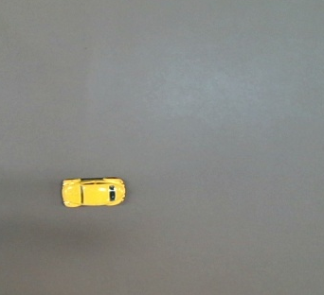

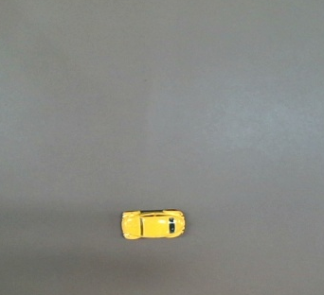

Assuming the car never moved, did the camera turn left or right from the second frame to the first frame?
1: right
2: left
1
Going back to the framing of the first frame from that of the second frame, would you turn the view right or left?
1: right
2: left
1
